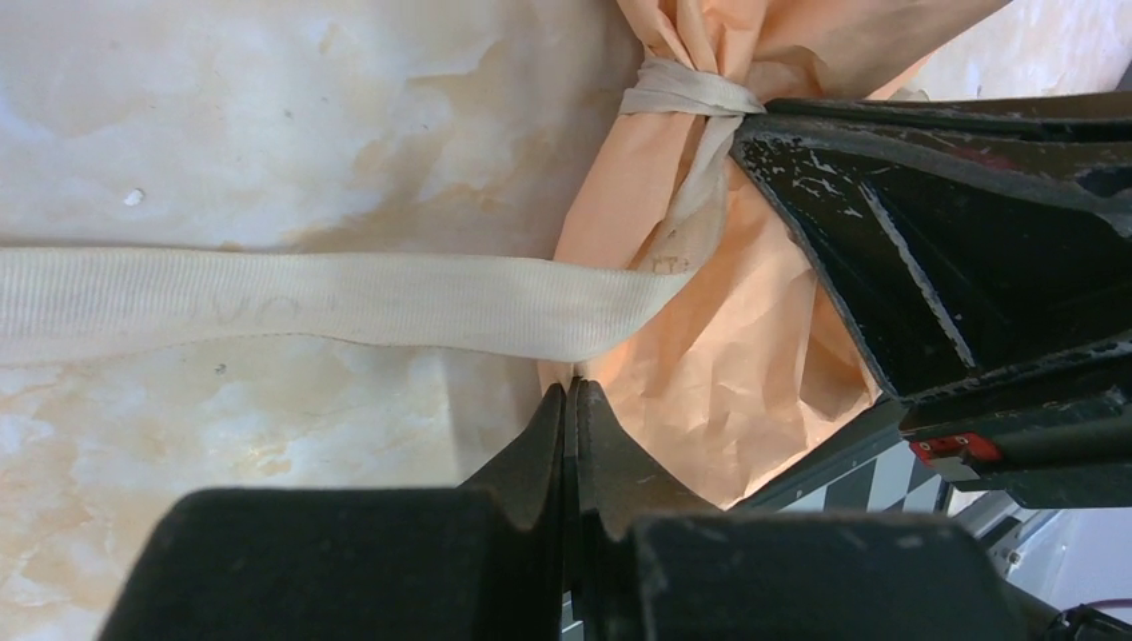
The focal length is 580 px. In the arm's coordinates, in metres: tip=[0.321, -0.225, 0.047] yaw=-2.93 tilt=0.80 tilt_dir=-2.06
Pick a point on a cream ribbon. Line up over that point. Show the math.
Cream ribbon: at (96, 303)
Where the gripper would land: (516, 359)
Error right in the image ≈ -0.094 m
Error up in the image ≈ 0.032 m
Image right, in the arm's axes = (cos(yaw), sin(yaw)) = (cos(-2.93), sin(-2.93)) = (-0.978, -0.210)
Image up, in the arm's axes = (-sin(yaw), cos(yaw)) = (0.210, -0.978)
Move = error right * image right + error up * image up = -0.094 * (-0.978, -0.210) + 0.032 * (0.210, -0.978) = (0.099, -0.012) m
New position = tip + move = (0.321, -0.225) + (0.099, -0.012) = (0.420, -0.237) m
Distance to move = sqrt(0.099^2 + (-0.012)^2) = 0.100 m
Lined up before the move (within 0.02 m)? 0.100 >= 0.02, so no
